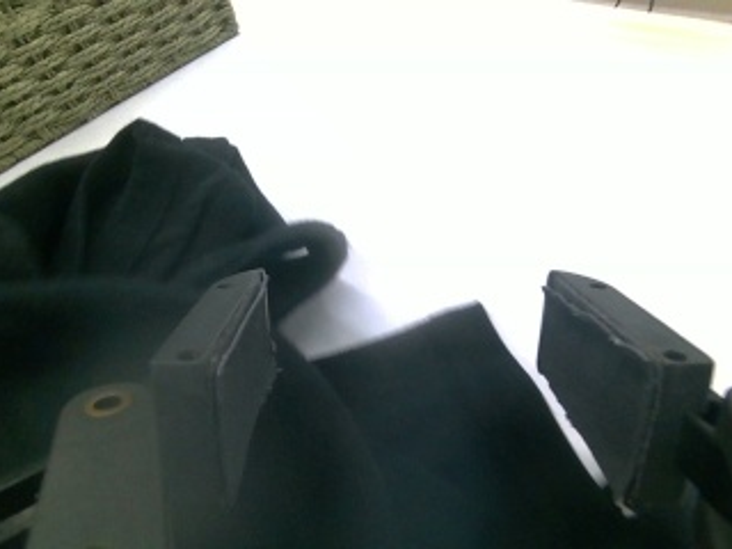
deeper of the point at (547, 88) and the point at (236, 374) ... The point at (547, 88).
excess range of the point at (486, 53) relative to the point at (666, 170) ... 0.09 m.
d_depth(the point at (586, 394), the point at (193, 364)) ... 0.02 m.
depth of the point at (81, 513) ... 0.05 m.
